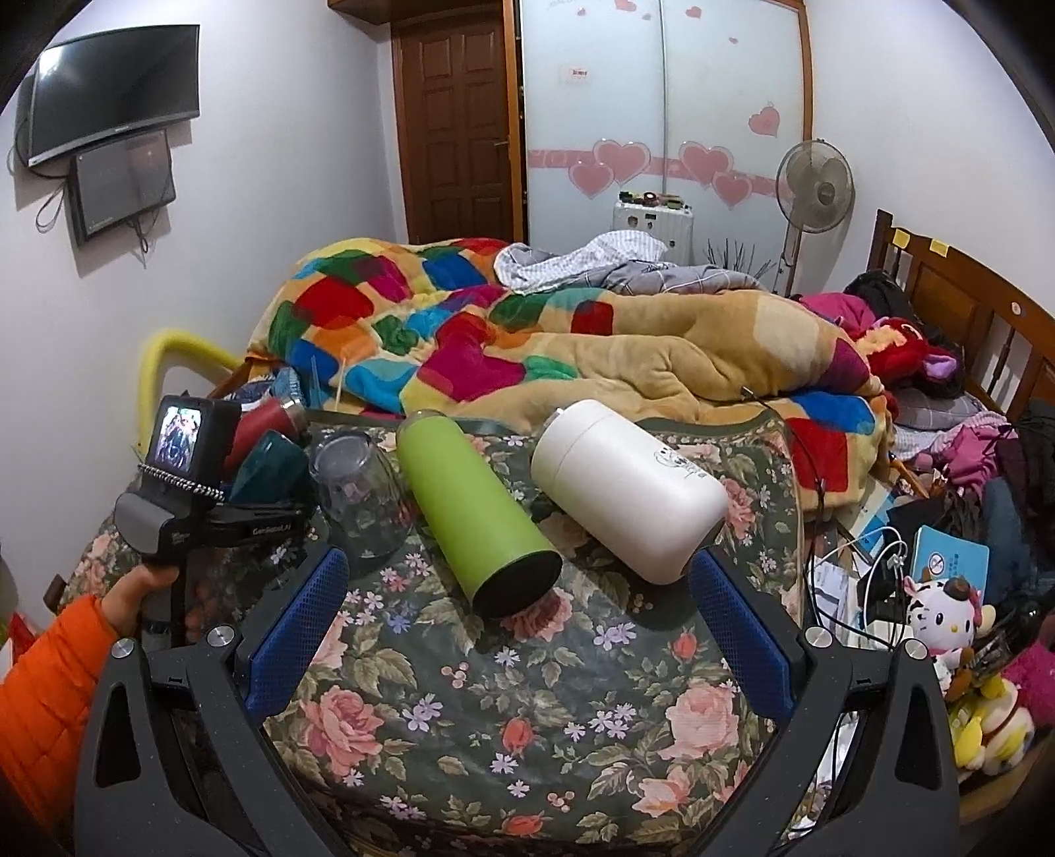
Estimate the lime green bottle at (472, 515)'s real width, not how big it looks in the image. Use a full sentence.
The span of the lime green bottle at (472, 515) from edge to edge is 2.3 in.
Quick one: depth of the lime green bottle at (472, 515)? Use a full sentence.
Measured from the camera, the lime green bottle at (472, 515) is 10.0 in away.
